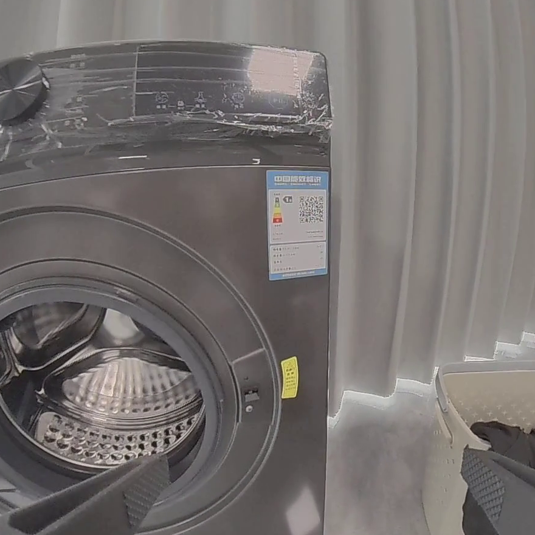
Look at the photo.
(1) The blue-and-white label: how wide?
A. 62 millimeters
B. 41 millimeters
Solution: A
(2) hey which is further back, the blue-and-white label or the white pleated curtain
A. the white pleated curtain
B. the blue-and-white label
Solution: A
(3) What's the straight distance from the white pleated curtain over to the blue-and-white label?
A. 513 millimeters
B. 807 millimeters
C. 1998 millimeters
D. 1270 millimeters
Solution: B
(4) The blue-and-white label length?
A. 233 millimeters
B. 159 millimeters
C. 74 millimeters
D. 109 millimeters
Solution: D
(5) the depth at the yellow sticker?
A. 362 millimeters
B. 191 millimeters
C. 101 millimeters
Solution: A
